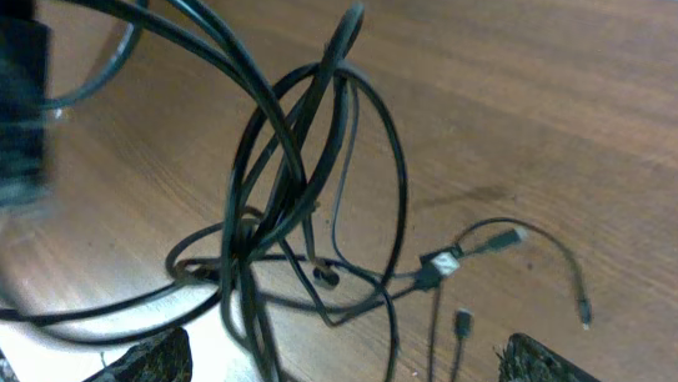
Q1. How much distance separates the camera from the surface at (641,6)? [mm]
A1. Approximately 369 millimetres

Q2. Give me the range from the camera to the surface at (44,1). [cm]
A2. Approximately 68.9 centimetres

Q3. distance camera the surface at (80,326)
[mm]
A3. Approximately 603 millimetres

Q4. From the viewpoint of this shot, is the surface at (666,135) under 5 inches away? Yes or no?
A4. No

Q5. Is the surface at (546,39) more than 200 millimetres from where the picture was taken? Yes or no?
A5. Yes

